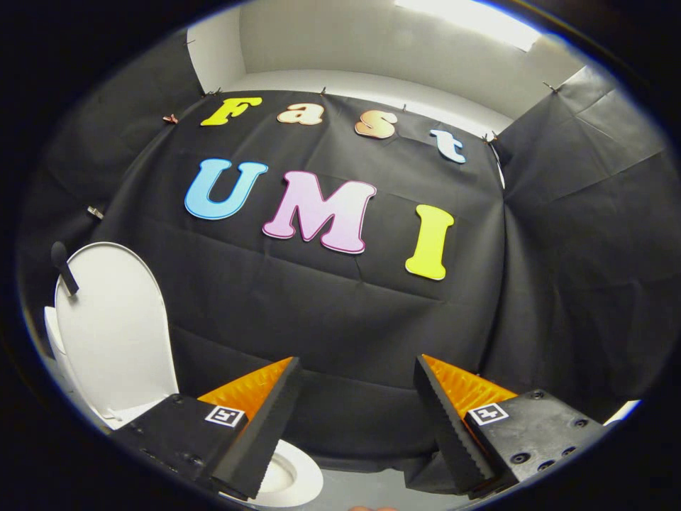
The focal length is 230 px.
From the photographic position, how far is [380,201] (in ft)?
2.840

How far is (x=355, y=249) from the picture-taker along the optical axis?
2.621 feet

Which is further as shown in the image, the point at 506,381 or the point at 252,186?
the point at 252,186

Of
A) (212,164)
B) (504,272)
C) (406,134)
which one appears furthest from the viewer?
(406,134)

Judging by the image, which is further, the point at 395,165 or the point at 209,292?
the point at 395,165

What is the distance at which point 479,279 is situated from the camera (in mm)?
788

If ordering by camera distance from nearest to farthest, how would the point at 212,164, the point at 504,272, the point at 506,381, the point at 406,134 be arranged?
the point at 506,381 < the point at 504,272 < the point at 212,164 < the point at 406,134

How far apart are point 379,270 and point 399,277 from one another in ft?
0.248

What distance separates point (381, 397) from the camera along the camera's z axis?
65.7 centimetres

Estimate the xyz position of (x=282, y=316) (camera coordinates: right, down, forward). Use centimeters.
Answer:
(-19.2, 22.4, 72.1)

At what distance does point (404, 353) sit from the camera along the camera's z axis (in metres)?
0.705

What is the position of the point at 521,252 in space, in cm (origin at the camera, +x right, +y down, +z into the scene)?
(74.0, -2.5, 74.6)

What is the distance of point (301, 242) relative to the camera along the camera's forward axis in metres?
0.797

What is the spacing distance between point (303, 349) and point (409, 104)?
1.637m

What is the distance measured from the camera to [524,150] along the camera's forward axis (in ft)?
2.524

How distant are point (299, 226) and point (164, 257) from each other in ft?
1.921

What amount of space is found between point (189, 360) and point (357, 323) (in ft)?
2.153

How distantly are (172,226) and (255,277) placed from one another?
48.5cm

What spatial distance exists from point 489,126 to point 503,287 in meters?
2.066

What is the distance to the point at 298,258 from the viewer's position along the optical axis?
30.68 inches

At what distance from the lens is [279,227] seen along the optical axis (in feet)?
2.648

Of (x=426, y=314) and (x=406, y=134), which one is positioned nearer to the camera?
(x=426, y=314)

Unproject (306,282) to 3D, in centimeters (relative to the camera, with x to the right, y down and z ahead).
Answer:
(-11.4, 10.2, 75.6)
